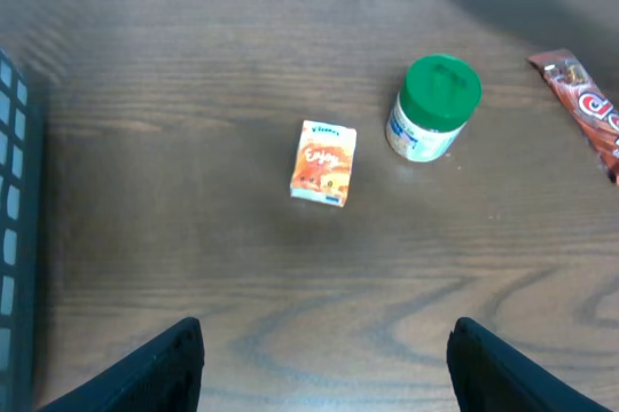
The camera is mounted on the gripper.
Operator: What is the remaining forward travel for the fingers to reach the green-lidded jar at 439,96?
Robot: Approximately 0.249 metres
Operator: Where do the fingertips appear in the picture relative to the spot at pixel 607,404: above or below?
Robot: Above
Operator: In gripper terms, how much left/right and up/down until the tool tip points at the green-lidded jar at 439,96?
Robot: Right: 0.097 metres, then up: 0.018 metres
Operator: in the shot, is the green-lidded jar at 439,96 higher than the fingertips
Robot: Yes
